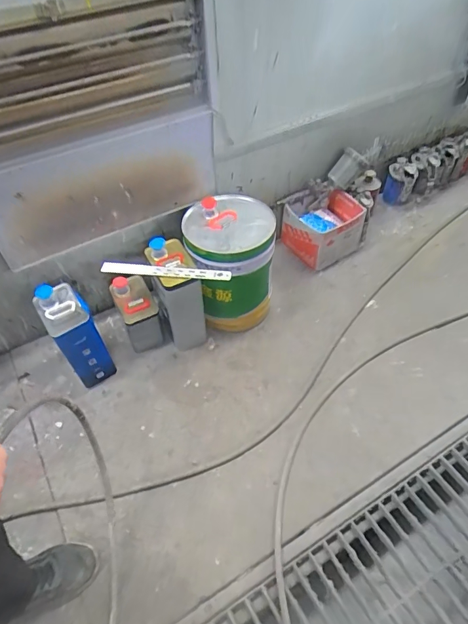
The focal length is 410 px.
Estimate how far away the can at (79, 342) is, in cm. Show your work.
Endpoints: (43, 284), (98, 384)
Real size ≈ 32.4 cm
Apparent size = √((98 - 43)² + (384 - 284)²) = 114 px
Depth = focal length · real size / apparent size = 410 · 32.4 / 114 = 116.5 cm
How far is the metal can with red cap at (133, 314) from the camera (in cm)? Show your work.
Endpoints: (123, 275), (153, 349)
Real size ≈ 24.5 cm
Apparent size = √((153 - 123)² + (349 - 275)²) = 80 px
Depth = focal length · real size / apparent size = 410 · 24.5 / 80 = 125.6 cm
